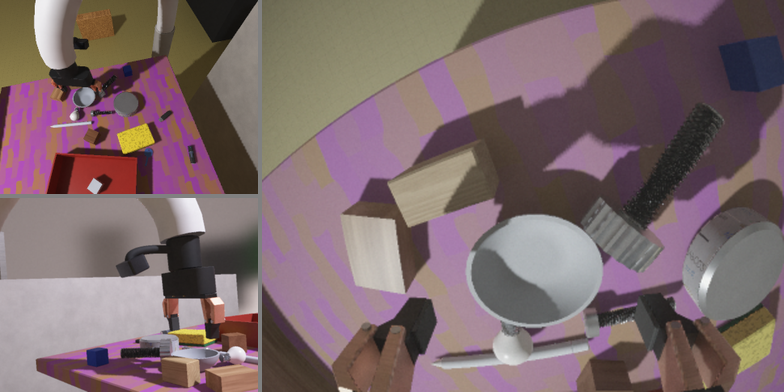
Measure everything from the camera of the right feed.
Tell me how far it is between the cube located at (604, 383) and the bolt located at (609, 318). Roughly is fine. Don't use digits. seven centimetres
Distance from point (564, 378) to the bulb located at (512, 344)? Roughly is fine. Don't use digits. ten centimetres
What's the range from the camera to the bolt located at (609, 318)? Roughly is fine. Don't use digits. eighteen centimetres
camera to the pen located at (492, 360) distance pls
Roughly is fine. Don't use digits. twenty-one centimetres
